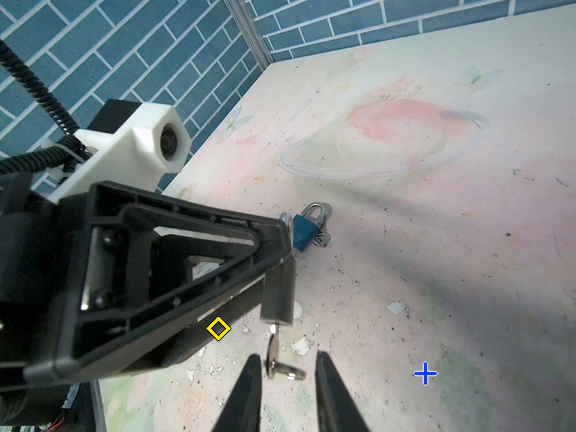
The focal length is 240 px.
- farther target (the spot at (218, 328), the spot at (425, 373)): the spot at (425, 373)
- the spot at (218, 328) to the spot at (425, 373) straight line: 159 millimeters
